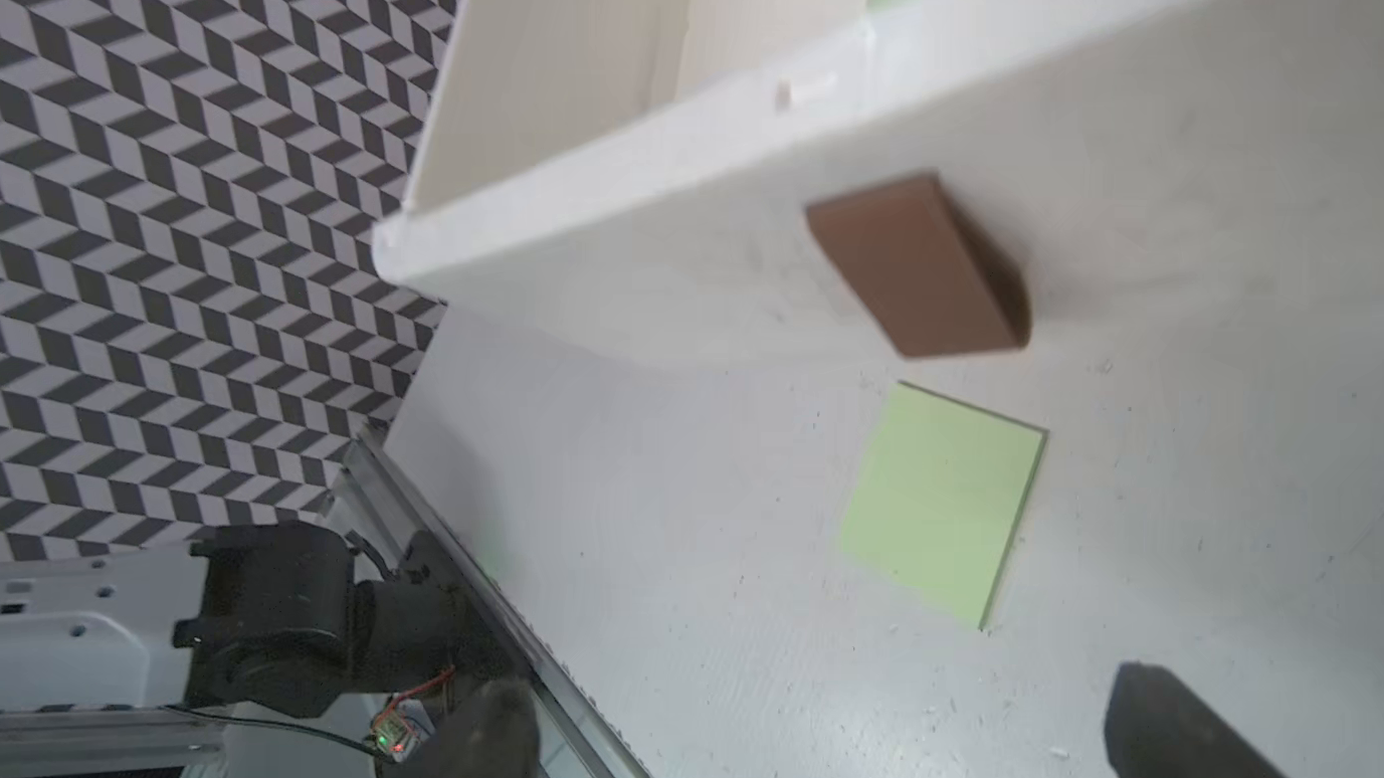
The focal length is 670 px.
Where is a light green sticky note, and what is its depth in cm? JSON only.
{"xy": [946, 459], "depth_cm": 28.5}
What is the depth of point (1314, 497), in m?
0.21
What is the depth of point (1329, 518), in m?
0.21
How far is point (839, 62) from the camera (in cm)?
7.4
